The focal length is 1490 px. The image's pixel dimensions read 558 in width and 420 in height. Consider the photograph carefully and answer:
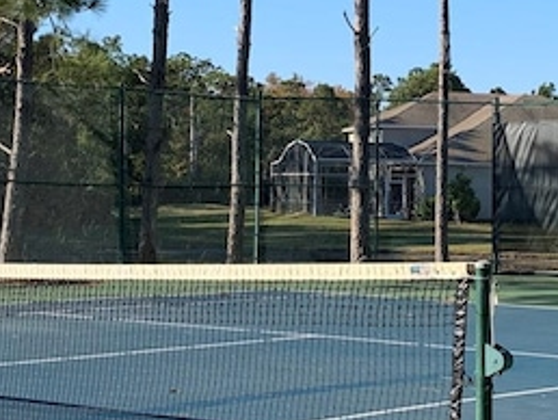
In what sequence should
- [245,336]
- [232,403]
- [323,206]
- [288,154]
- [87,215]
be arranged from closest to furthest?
[232,403]
[245,336]
[87,215]
[323,206]
[288,154]

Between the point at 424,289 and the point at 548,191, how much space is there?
7.09 metres

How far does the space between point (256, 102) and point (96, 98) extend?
2.79 m

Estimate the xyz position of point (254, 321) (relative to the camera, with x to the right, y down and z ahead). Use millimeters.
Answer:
(-303, 1375, 18599)

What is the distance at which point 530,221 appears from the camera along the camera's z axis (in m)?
27.6

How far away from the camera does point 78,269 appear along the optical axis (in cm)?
1039

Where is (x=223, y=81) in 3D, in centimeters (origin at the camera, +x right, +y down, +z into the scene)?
(-248, -581, 6756)

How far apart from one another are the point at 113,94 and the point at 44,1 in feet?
10.3

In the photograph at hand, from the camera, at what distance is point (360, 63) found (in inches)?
1128

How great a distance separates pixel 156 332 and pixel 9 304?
127 inches

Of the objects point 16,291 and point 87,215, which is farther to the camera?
point 87,215

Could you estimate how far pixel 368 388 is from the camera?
12.7 meters

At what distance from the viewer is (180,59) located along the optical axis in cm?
7223

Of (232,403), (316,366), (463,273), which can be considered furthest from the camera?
(316,366)

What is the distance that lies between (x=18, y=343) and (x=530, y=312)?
27.0 feet

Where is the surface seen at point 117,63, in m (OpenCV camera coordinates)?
(-3.40, -3.09, 31.77)

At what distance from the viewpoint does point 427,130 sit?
66.6 m

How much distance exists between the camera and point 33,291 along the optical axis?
2017 cm

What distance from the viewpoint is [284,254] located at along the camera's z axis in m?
28.7

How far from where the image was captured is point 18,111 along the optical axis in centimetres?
2347

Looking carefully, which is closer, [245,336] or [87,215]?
[245,336]

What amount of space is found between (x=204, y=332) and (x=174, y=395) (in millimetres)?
4894

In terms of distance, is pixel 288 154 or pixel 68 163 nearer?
pixel 68 163
